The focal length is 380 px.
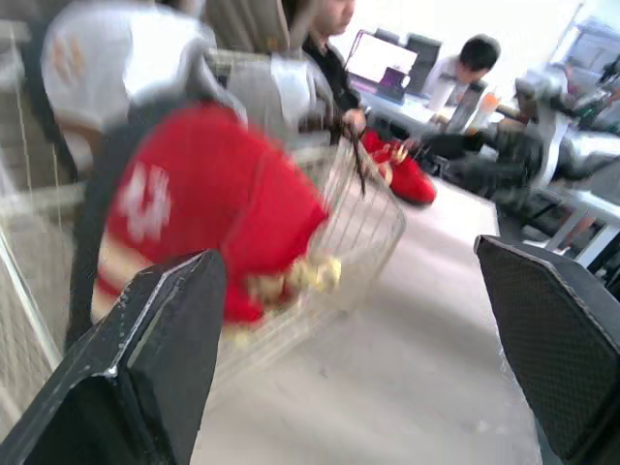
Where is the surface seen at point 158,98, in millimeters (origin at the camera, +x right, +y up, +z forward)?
(-61, 52, 151)

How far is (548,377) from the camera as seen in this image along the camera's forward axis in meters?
0.071

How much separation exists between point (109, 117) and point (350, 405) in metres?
0.230

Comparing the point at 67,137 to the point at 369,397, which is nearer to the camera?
the point at 67,137

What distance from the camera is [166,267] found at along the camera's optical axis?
0.247ft

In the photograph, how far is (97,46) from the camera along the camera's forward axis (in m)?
0.144

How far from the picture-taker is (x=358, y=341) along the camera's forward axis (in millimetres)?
322

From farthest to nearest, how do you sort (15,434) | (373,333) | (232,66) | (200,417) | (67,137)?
(373,333) → (232,66) → (67,137) → (200,417) → (15,434)

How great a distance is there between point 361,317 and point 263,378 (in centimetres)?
11.8

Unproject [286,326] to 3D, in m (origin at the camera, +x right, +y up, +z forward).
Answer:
(-0.021, -0.078, 0.311)

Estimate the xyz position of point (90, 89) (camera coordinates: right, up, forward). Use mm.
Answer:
(-86, 55, 148)

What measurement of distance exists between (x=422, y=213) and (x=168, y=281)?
562mm

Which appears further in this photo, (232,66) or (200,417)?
(232,66)

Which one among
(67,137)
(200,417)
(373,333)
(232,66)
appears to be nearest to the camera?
(200,417)

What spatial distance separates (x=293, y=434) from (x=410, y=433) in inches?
3.32

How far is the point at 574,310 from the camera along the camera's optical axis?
64 millimetres

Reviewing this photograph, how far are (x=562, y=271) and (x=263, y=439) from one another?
0.211 metres

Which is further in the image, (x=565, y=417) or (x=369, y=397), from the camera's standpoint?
(x=369, y=397)

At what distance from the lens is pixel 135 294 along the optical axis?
6.7 cm

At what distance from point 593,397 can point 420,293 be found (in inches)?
14.09

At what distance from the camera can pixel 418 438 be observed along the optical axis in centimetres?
26.1

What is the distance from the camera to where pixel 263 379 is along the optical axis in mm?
263

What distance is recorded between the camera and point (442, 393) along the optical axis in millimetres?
301
